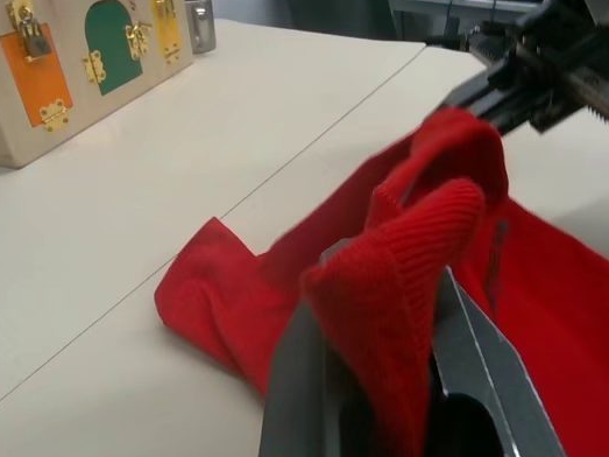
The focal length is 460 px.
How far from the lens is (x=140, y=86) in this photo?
521 mm

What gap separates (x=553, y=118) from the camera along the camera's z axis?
0.752ft

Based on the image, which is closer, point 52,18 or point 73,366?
point 73,366

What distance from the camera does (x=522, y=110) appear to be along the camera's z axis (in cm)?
22.0

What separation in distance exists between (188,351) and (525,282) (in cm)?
17.6

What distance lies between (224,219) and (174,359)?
119 mm

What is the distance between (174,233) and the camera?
1.018 feet

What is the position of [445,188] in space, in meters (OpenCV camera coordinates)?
(0.022, -0.006, 0.071)

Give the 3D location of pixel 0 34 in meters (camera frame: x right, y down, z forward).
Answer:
(-0.238, -0.152, 0.359)

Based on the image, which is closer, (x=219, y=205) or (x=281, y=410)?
(x=281, y=410)

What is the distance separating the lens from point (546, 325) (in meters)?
0.212

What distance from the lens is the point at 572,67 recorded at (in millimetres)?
203

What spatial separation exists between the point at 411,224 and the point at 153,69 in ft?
1.779

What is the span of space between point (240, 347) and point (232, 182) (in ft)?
0.567

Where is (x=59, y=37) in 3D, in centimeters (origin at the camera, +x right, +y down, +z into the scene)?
(-21.8, -17.0, 40.7)

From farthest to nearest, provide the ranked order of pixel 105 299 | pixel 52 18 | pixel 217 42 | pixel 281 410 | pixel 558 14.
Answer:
pixel 217 42
pixel 52 18
pixel 105 299
pixel 558 14
pixel 281 410

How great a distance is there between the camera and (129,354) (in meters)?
0.230

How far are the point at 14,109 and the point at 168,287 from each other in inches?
9.76

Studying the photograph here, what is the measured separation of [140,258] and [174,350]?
0.270ft

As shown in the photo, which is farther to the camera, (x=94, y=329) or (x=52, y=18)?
(x=52, y=18)

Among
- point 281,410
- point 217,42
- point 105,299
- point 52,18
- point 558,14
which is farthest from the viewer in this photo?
point 217,42

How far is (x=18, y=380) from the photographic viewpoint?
8.71 inches

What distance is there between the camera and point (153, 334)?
0.240 metres
